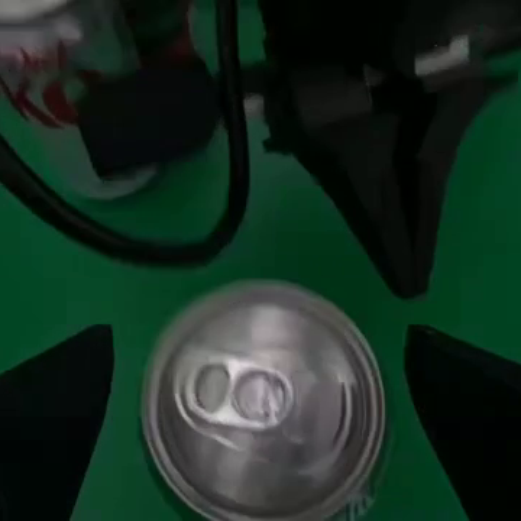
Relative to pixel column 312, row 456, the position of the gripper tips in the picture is higher.
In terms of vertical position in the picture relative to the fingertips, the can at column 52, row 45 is further up.
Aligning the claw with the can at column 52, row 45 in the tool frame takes 0.070 m to the left and 0.071 m up.
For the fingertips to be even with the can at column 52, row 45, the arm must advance 0.098 m.
